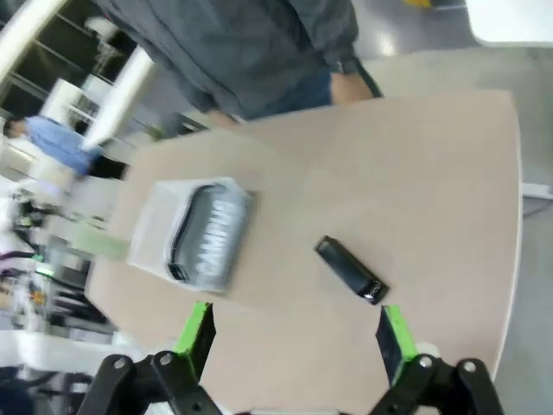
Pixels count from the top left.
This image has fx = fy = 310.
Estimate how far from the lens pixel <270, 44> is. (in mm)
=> 556 mm
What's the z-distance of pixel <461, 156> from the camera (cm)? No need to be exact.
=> 39 cm
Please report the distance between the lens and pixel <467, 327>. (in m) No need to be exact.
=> 0.32 m
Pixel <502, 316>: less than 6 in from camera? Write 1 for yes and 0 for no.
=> 0
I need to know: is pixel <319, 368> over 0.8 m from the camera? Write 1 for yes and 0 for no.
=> 0
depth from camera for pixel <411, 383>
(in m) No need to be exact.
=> 0.10 m
